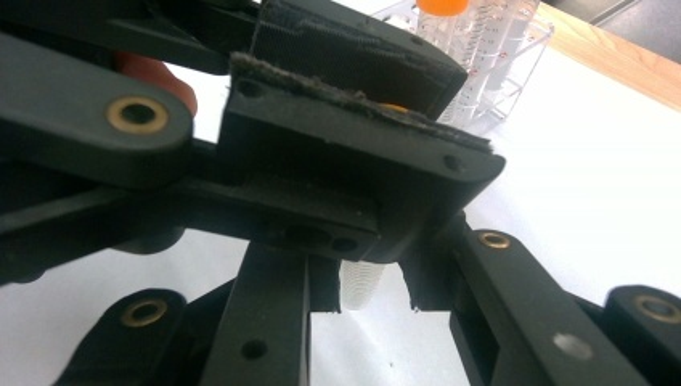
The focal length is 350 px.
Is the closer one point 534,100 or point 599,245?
point 599,245

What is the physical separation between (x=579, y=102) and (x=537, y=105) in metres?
0.033

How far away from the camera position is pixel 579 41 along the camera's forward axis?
347mm

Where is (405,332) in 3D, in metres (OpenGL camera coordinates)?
(0.034, -0.071, -0.179)

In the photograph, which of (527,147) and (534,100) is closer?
(527,147)

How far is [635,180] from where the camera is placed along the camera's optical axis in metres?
0.227

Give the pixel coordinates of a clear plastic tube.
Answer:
(358, 285)

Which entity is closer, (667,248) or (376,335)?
(376,335)

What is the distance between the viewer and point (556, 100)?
0.886ft

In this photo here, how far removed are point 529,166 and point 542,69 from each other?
0.110 m

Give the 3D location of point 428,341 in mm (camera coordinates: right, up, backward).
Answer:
(44, -75, -176)

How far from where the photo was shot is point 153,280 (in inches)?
7.70

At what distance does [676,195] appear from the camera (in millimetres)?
221

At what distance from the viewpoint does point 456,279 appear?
0.079 meters

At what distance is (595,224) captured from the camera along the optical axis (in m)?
0.211

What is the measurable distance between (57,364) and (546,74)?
0.380 meters

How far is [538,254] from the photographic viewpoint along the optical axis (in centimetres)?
20.0

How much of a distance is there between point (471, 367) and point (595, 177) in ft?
0.720
